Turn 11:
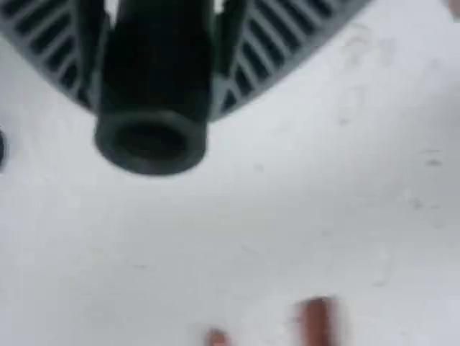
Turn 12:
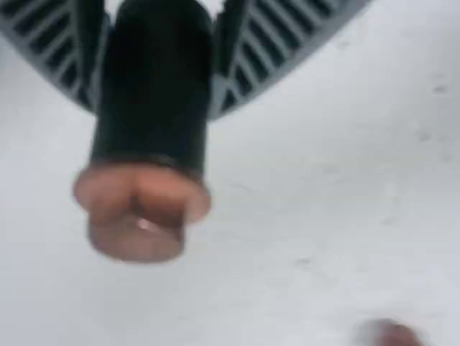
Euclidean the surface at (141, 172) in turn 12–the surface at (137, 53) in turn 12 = 0.042 metres
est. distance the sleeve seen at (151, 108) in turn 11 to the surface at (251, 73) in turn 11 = 0.025 metres
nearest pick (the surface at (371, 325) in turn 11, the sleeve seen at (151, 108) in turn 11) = The sleeve seen at (151, 108) in turn 11
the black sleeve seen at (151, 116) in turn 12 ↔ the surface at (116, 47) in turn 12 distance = 0.032 metres
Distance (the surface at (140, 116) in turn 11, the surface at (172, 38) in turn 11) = 0.021 metres
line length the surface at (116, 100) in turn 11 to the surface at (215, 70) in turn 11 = 0.026 metres
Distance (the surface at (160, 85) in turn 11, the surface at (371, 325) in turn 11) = 0.208 metres
